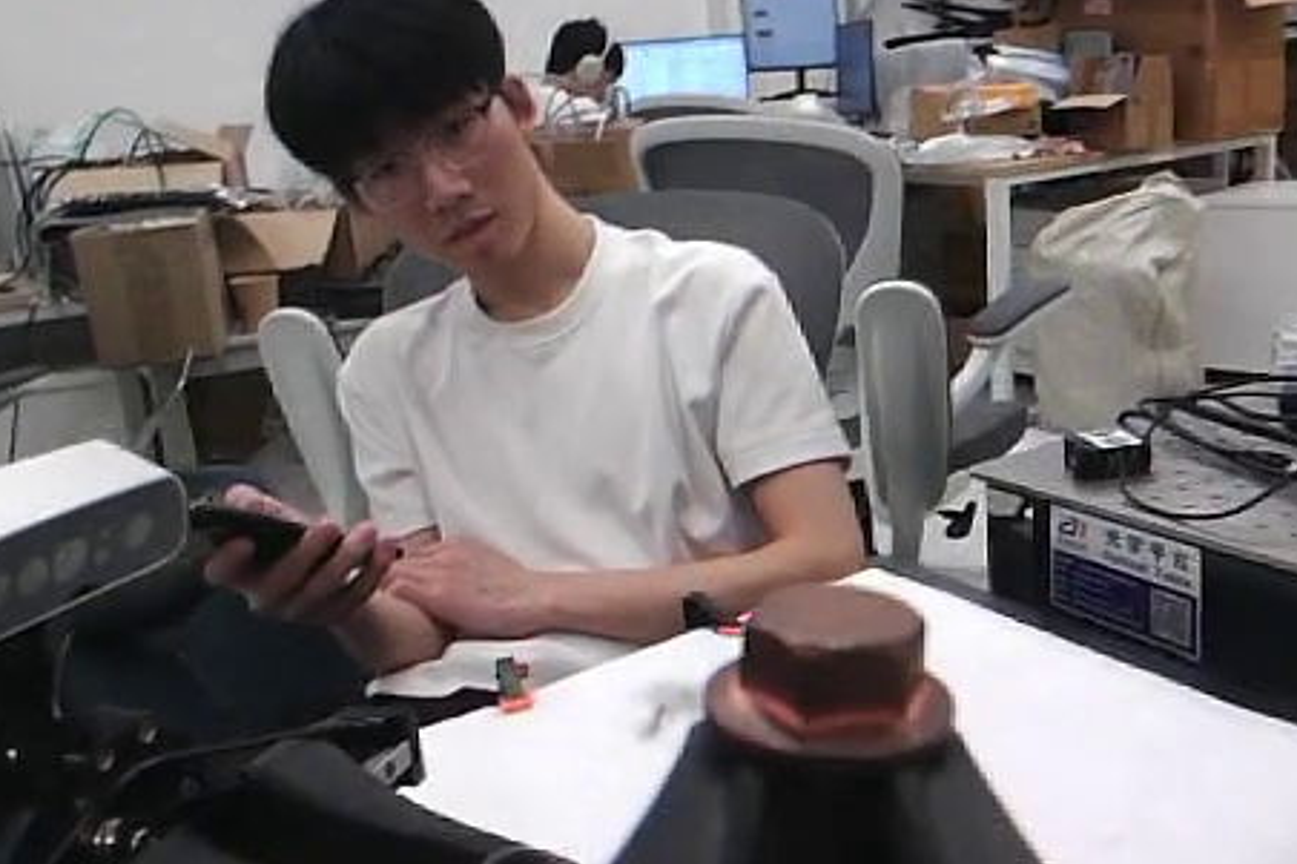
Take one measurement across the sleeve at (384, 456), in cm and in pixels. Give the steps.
Real size ≈ 16.5 cm
Edges: (359, 351), (404, 535)
Size in the image = √((404 - 359)² + (535 - 351)²) = 189 px
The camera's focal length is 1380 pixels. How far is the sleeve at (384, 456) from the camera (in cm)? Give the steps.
Distance from the camera = focal length × real size / size in the image = 1380 × 16.5 / 189 = 120.5 cm
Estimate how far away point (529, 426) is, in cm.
109.5
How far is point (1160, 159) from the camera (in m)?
3.889
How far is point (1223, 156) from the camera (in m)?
4.063
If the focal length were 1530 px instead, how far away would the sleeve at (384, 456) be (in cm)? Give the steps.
Distance from the camera = focal length × real size / size in the image = 1530 × 16.5 / 189 = 133.6 cm
